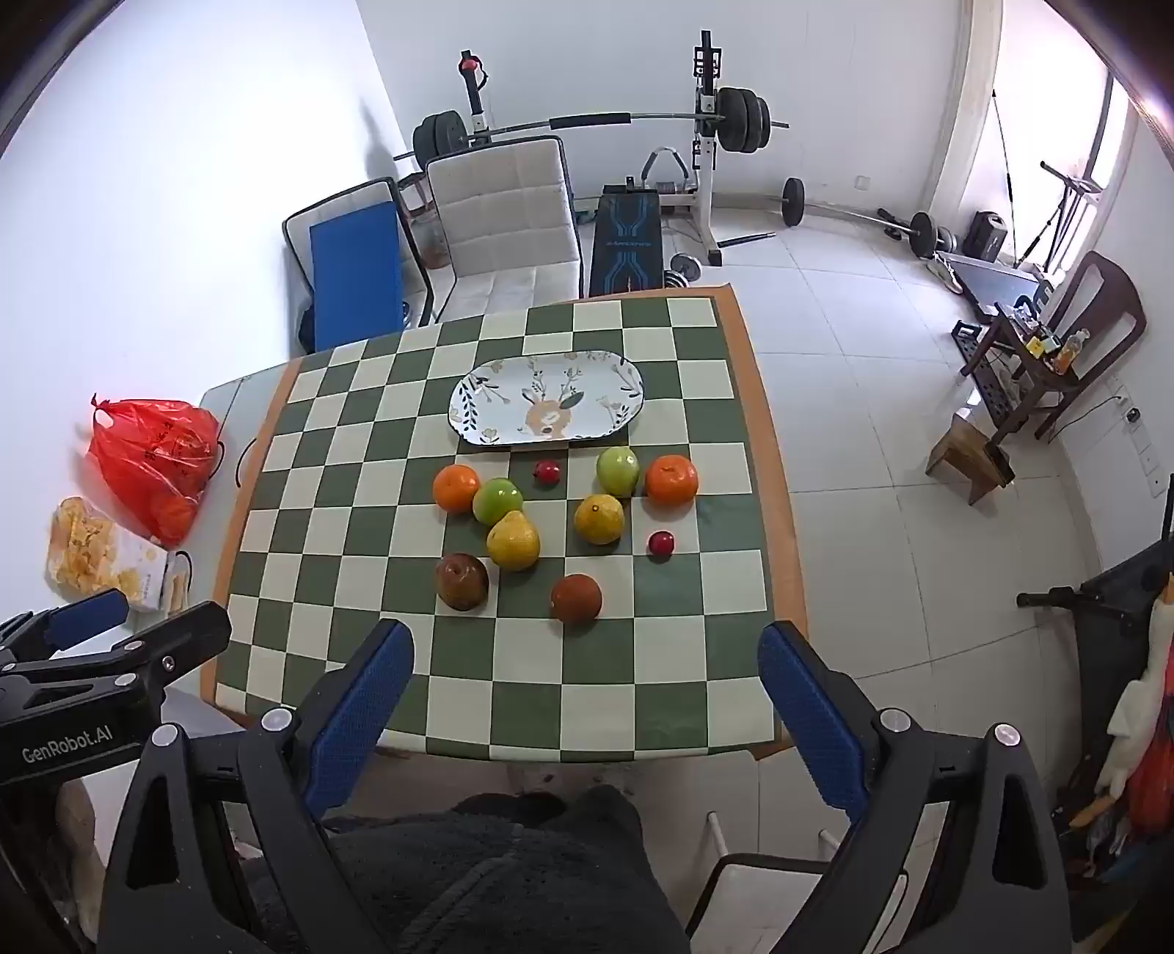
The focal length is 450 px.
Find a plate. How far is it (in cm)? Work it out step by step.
Position in the image: (577, 395)
Opposite edges: (449, 407), (643, 390)
Size in the image = sqrt((643 - 449)^2 + (407 - 390)^2) = 195 px
True size ≈ 28.1 cm
Distance = focal length * true size / size in the image = 450 * 28.1 / 195 = 64.8 cm
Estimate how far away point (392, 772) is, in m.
1.060
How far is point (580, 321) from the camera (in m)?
0.714
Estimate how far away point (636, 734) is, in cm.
44.2
